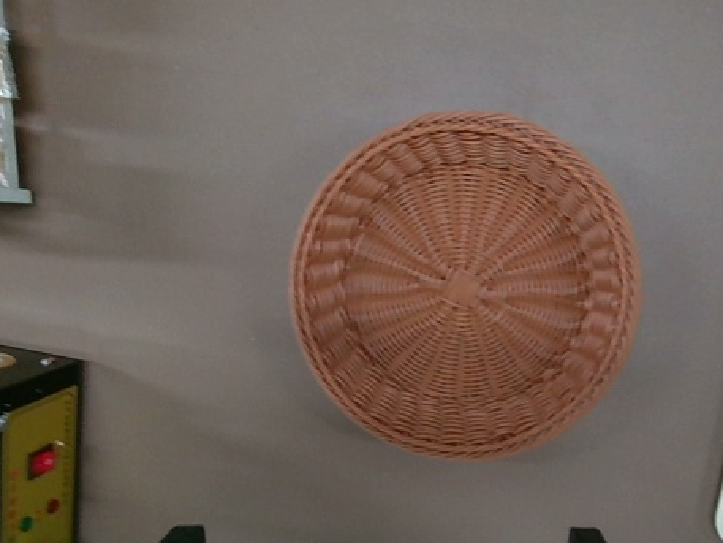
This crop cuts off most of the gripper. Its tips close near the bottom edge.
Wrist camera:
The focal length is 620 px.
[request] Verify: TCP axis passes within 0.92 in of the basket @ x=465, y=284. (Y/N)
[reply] N
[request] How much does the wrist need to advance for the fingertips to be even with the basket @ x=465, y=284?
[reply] About 15.7 in, forward only.
